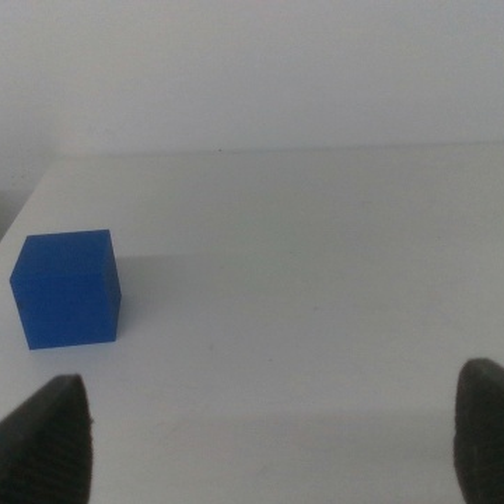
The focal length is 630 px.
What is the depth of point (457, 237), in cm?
47.6
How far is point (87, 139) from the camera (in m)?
0.63
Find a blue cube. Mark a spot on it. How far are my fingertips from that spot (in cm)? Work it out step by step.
Where the fingertips would meet: at (283, 407), depth ≈ 11.9 cm
Blue cube: at (66, 287), depth ≈ 36.5 cm
Forward = object depth − fingertip depth = 36.5 − 11.9 = 24.6 cm
Right of the fingertips ≈ -11.7 cm
Down from the fingertips ≈ -1.0 cm
Straight-line distance = √(forward² + right² + down²) = √(24.6² + (-11.7)² + (-1.0)²) = 27.3 cm
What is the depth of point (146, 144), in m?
0.63
